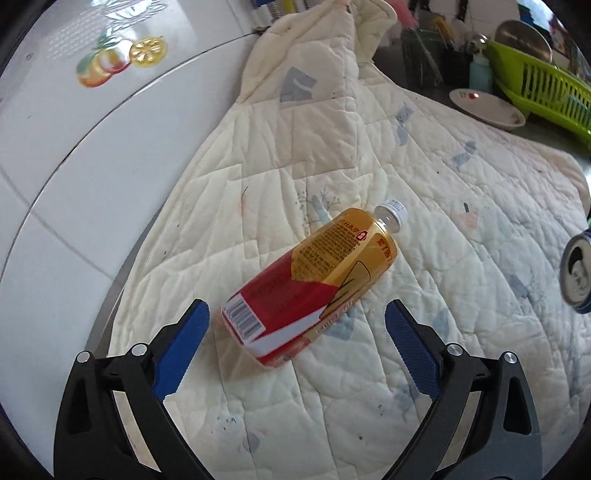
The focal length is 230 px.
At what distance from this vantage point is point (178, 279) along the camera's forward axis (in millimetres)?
183

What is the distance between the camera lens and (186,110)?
19.1cm

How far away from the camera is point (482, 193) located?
0.697 ft

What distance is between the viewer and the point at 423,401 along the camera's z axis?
0.417ft

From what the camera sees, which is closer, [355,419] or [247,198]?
[355,419]

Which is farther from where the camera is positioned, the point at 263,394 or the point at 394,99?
the point at 394,99

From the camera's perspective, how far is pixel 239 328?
5.76 inches

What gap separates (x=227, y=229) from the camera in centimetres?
21.9

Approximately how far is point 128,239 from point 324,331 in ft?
0.650

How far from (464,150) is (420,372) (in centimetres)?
33.0

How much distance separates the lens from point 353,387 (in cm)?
15.5

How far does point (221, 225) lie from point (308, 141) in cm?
12.5

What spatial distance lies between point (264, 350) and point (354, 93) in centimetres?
26.2

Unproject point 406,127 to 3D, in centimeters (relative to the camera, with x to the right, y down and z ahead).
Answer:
(16.5, -16.7, 28.7)

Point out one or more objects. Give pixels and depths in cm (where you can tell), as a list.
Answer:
- cream quilt (369,207)
- red-and-gold bottle (314,281): 15.5 cm
- white plate (488,109)

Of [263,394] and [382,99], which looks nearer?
[263,394]

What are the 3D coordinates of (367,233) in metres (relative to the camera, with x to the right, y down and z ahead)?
(0.053, -0.004, 0.169)

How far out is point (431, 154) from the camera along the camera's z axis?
267mm
